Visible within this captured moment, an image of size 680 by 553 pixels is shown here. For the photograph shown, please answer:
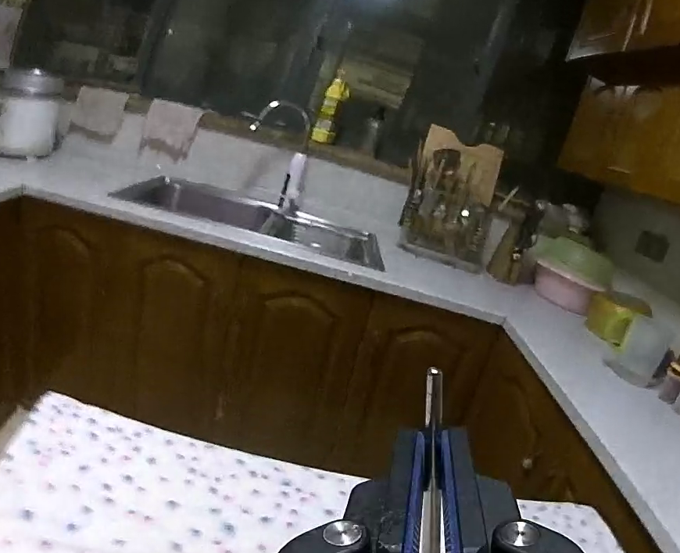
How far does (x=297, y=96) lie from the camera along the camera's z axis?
173.8 cm

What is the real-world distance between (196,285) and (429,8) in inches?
52.86

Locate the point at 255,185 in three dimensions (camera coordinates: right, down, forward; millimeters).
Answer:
(-303, -318, 1666)

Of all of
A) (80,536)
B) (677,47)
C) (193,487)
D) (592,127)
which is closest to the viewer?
(80,536)

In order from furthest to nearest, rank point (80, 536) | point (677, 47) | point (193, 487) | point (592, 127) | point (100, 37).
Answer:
point (100, 37), point (592, 127), point (677, 47), point (193, 487), point (80, 536)

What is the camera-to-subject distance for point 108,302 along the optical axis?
122.5 cm

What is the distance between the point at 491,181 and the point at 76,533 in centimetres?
151.8

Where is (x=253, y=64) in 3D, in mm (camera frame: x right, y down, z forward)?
(-355, -808, 1713)

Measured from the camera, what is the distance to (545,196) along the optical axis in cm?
182.1

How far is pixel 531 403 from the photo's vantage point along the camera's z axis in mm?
972

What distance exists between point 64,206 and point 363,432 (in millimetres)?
1054

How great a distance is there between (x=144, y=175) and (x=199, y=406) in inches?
30.94

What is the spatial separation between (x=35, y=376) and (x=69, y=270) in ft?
1.30

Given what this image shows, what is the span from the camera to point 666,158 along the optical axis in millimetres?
1061

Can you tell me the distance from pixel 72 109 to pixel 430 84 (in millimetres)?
1373

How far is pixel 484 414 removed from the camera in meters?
1.19

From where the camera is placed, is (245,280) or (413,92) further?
(413,92)

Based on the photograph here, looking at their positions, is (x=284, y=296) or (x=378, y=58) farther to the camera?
(x=378, y=58)

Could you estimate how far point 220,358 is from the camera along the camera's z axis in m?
1.27

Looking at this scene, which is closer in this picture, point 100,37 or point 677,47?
point 677,47

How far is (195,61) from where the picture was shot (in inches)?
67.35

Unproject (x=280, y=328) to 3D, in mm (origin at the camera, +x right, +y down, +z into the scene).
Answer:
(-157, 133, 1246)

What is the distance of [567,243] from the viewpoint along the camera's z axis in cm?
155.7
